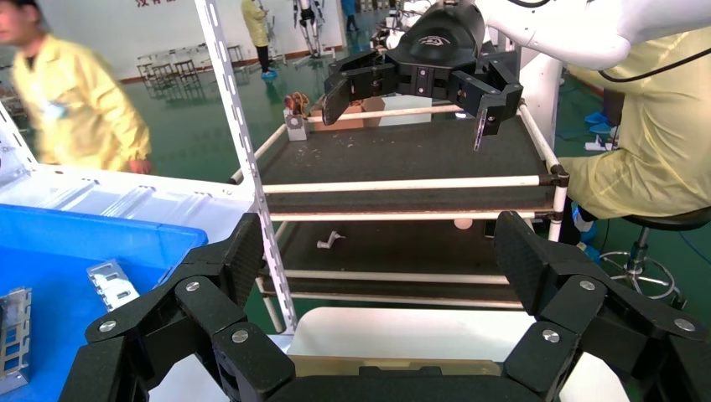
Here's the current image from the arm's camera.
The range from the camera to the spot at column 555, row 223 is 124.8 cm.
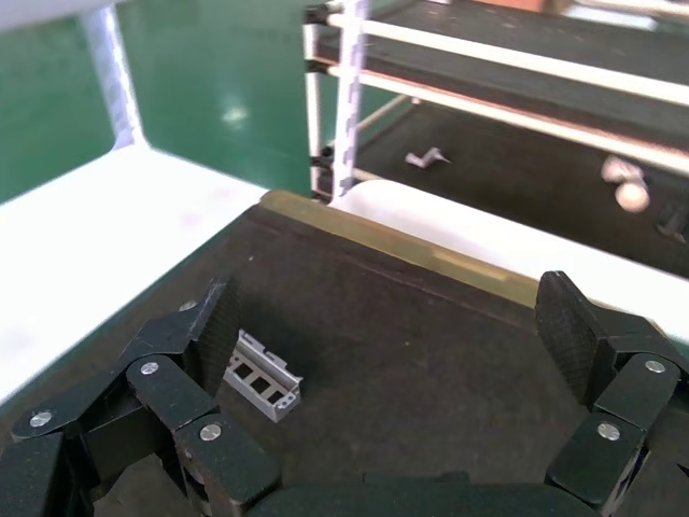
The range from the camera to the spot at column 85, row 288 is 53.7 cm.
